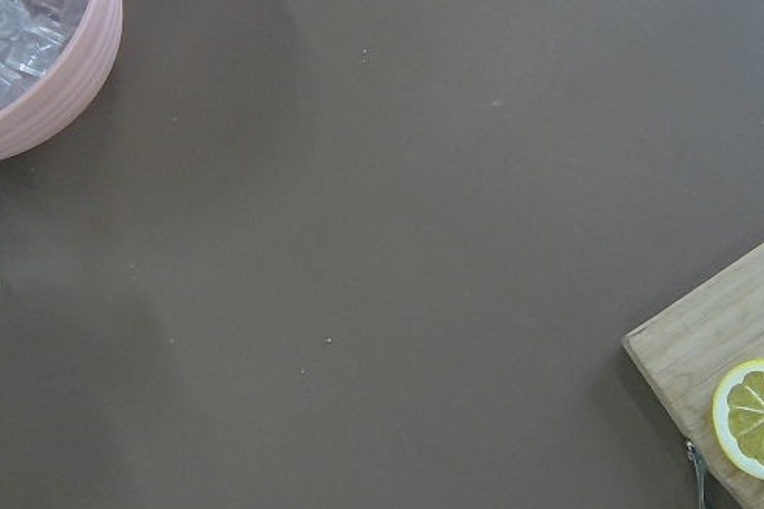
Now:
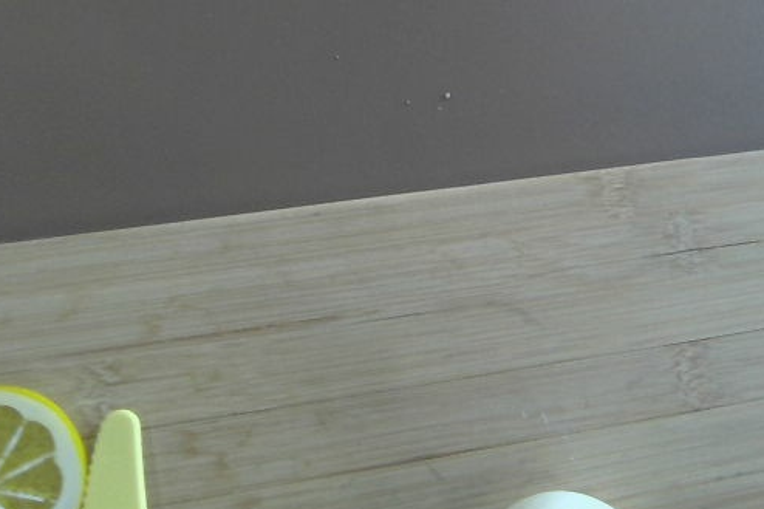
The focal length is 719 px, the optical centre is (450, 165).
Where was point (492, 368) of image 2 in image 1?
out of view
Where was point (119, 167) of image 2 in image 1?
[696, 234]
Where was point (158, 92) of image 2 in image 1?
[687, 185]
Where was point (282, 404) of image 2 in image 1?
out of view
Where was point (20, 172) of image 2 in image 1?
[650, 260]
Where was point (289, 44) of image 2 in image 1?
[735, 127]
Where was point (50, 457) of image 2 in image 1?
out of view
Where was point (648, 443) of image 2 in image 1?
out of view
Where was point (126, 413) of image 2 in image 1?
out of view
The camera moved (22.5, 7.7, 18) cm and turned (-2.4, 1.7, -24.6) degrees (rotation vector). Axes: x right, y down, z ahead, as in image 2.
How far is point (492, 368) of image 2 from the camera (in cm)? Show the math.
Same point in image 1: out of view, so can't triangulate
Estimated depth ≈ 23.8 cm
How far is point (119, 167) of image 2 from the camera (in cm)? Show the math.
Same point in image 1: (696, 234)
Lens distortion: small
Without the rotation = (696, 234) rotated by (2.4, -1.7, 24.6) degrees = (628, 294)
Disparity in x = 628 - 119 = 509 px
Pixels from centre = 628 - 450 = 178 px
Depth = (focal length · move right - pixels from centre · move ahead) / disparity = (719 · 22.5 - 178 · 18) / 509 = (16177.5 - 3204) / 509 = 12973.5 / 509 = 25.5 cm
